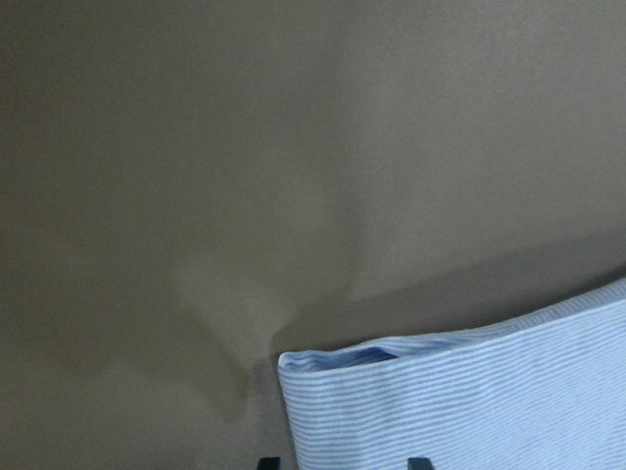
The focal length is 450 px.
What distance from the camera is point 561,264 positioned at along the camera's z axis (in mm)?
208

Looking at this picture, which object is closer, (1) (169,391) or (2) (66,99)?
(2) (66,99)

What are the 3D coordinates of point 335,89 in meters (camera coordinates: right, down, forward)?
(0.007, -0.050, 0.155)

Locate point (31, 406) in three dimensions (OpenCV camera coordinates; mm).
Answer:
(-96, 58, 155)

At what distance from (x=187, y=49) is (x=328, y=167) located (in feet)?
0.193

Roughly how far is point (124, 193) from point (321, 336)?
0.293ft

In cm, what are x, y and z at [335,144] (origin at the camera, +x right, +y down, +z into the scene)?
(0.8, -3.3, 16.0)

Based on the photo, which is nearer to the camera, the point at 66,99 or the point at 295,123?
the point at 66,99

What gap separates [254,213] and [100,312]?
62 mm

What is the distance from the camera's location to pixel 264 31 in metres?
0.143

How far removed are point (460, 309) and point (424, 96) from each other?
9.1 centimetres

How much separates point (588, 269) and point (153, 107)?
0.201m

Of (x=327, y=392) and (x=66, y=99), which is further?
(x=327, y=392)

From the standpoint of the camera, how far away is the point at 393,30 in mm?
154

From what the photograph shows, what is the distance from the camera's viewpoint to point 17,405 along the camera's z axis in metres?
0.153

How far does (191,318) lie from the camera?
162mm

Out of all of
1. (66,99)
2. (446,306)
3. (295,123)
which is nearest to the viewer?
(66,99)

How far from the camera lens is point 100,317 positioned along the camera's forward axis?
15.4 cm

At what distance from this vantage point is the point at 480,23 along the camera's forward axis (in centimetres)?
16.2

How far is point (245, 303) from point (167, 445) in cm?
6.4

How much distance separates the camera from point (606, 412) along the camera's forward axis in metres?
0.222

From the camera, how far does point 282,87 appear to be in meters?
0.149

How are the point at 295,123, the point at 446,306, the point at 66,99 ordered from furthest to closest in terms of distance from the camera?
the point at 446,306 → the point at 295,123 → the point at 66,99
